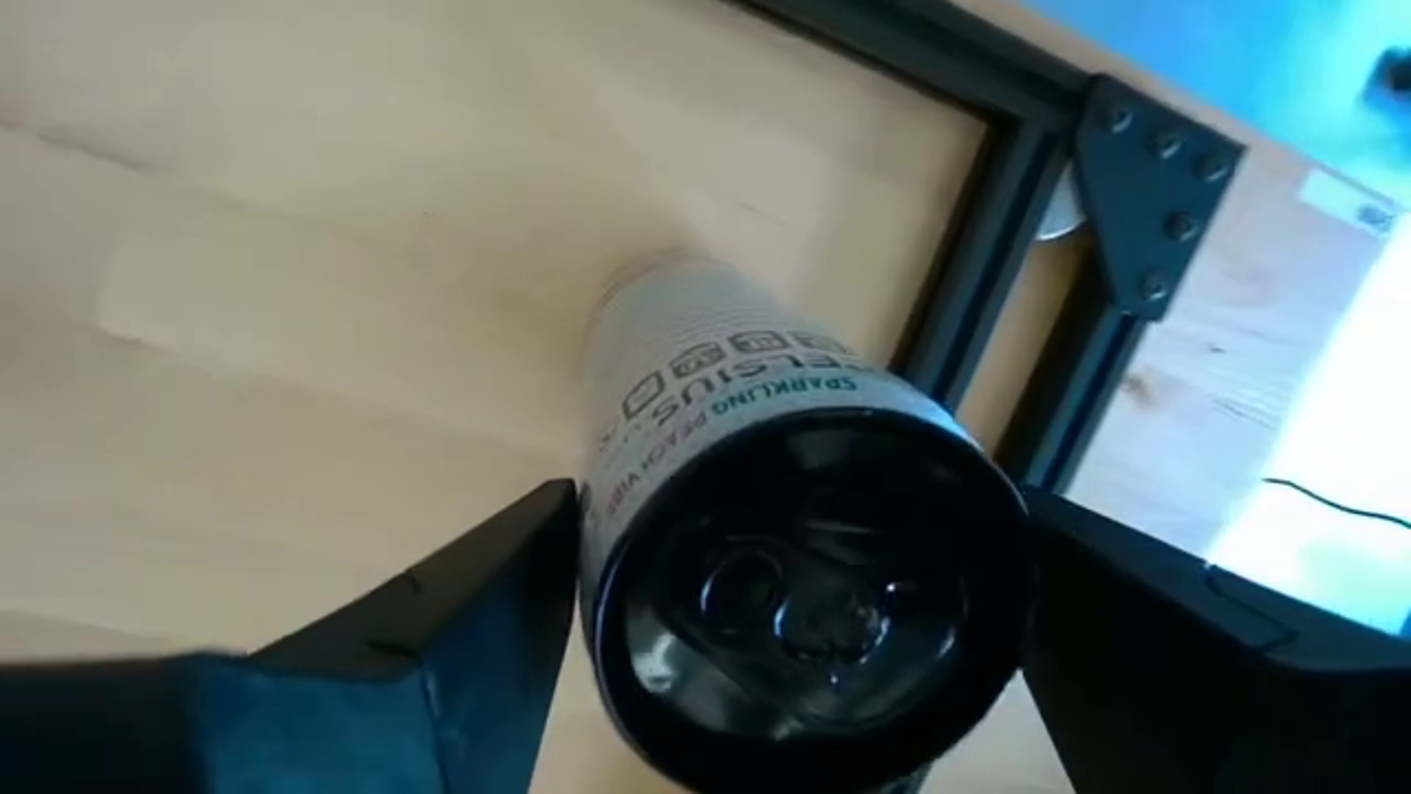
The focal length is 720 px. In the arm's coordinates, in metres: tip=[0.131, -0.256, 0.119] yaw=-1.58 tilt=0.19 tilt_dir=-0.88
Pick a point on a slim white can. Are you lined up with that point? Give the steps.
Slim white can: pixel (761, 409)
Spot straight below the gripper: (774, 519)
Offset right in the picture ≈ -0.007 m
Offset up in the picture ≈ 0.023 m
Picture right, in the arm's axes = (cos(yaw), sin(yaw)) = (cos(-1.58), sin(-1.58)) = (-0.009, -1.000)
Picture up, in the arm's axes = (-sin(yaw), cos(yaw)) = (1.000, -0.009)
Move = offset right × picture right + offset up × picture up = -0.007 × (-0.009, -1.000) + 0.023 × (1.000, -0.009) = (0.023, 0.007) m
Goal = tip + move = (0.131, -0.256) + (0.023, 0.007) = (0.154, -0.249) m
Length of the move = √(0.023² + 0.007²) = 0.024 m
Lined up (within 0.02 m)? 0.024 ≥ 0.02, so no
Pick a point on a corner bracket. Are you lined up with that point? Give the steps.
Corner bracket: pixel (1147, 164)
Spot straight below the gripper: (774, 519)
Offset right in the picture ≈ 0.139 m
Offset up in the picture ≈ 0.062 m
Picture right, in the arm's axes = (cos(yaw), sin(yaw)) = (cos(-1.58), sin(-1.58)) = (-0.009, -1.000)
Picture up, in the arm's axes = (-sin(yaw), cos(yaw)) = (1.000, -0.009)
Move = offset right × picture right + offset up × picture up = 0.139 × (-0.009, -1.000) + 0.062 × (1.000, -0.009) = (0.061, -0.140) m
Goal = tip + move = (0.131, -0.256) + (0.061, -0.140) = (0.192, -0.396) m
Length of the move = √(0.061² + (-0.140)²) = 0.153 m
Lined up (within 0.02 m)? 0.153 ≥ 0.02, so no
